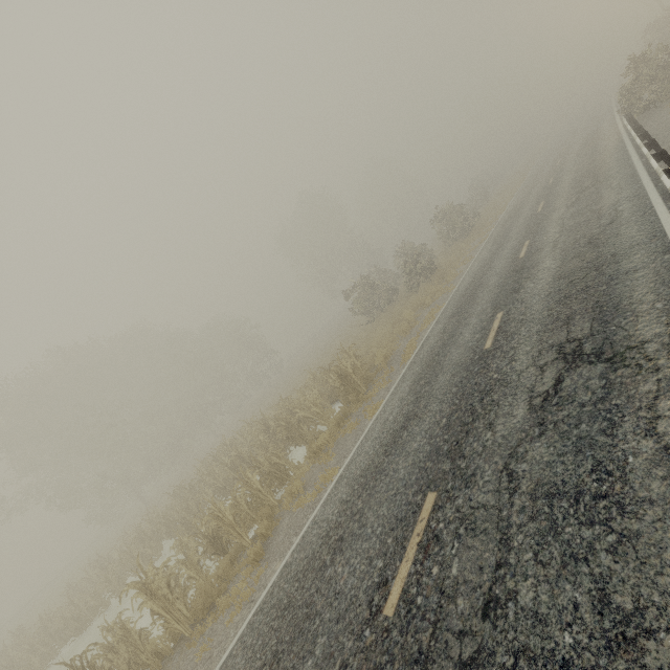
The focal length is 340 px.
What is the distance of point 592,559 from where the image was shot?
3.07m

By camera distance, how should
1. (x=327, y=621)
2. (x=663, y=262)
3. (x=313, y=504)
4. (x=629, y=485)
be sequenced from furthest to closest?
(x=313, y=504) > (x=663, y=262) > (x=327, y=621) > (x=629, y=485)

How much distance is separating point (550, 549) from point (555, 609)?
56 cm

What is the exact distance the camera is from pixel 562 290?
7715mm

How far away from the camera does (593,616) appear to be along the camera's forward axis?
275cm

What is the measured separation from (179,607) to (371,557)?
541 centimetres

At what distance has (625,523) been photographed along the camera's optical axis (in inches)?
123

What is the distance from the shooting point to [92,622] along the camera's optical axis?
15516mm

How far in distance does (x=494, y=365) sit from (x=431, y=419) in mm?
1741

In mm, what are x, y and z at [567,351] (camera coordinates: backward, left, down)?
(-5777, -4017, 280)

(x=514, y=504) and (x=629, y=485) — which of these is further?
(x=514, y=504)

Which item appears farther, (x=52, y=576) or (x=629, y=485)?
(x=52, y=576)

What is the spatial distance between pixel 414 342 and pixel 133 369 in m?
34.5

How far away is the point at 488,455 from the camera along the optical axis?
505cm

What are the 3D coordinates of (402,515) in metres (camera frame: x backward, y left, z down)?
(-5.32, -1.07, 2.87)

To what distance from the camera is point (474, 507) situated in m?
4.45

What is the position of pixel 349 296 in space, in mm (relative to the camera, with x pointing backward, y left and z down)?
(-25672, -1083, -2928)

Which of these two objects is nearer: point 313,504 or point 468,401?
point 468,401

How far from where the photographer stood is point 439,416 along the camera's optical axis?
704 centimetres

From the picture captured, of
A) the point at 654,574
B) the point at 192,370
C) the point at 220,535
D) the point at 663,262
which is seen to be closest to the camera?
the point at 654,574
